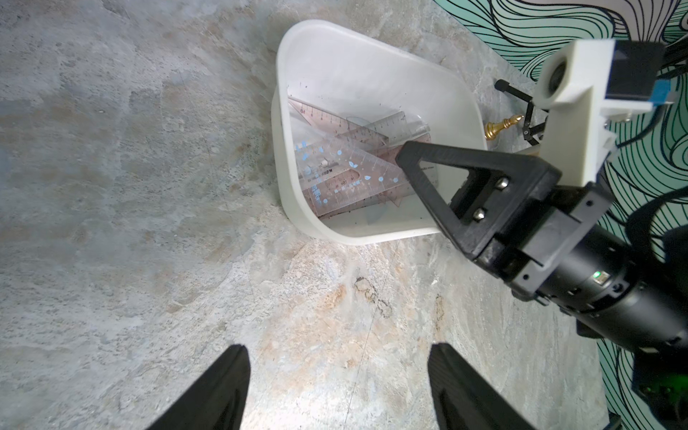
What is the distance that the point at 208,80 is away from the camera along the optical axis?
198 mm

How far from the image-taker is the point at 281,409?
19.1 centimetres

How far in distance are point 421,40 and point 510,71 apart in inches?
10.94

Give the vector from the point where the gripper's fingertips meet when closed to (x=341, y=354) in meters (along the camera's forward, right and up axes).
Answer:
(0.129, 0.002, -0.067)

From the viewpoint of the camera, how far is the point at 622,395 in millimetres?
541

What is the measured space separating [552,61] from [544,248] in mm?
134

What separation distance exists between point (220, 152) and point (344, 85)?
0.133m

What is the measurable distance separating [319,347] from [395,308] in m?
0.094

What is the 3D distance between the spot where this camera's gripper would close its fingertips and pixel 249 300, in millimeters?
119

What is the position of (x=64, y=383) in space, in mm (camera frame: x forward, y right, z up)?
(136, -156, -87)

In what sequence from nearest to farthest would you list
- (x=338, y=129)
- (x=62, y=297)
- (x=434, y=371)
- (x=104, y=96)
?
(x=434, y=371) < (x=62, y=297) < (x=104, y=96) < (x=338, y=129)

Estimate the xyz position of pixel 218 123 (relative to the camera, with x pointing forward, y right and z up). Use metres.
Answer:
(0.197, -0.099, 0.073)

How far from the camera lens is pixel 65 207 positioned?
146 millimetres

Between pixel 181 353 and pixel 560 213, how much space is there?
0.249 metres

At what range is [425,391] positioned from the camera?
26.9 centimetres

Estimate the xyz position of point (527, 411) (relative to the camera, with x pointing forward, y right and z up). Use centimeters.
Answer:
(36.5, 28.5, -27.3)

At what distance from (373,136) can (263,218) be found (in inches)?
6.05

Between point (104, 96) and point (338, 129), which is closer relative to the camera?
point (104, 96)

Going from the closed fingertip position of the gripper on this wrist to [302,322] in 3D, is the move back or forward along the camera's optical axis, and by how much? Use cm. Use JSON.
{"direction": "forward", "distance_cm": 11.4}

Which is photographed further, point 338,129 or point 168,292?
point 338,129

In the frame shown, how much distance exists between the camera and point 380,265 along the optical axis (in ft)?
0.857

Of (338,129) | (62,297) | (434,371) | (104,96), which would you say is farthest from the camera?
(338,129)

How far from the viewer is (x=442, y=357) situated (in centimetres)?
8.4

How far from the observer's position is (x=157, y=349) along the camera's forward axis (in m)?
0.158

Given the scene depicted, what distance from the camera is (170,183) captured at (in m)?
0.175

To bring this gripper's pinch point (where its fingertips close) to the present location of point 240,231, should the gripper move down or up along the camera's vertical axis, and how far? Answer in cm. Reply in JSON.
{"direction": "up", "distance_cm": 4.1}

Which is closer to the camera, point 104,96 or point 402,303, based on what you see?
point 104,96
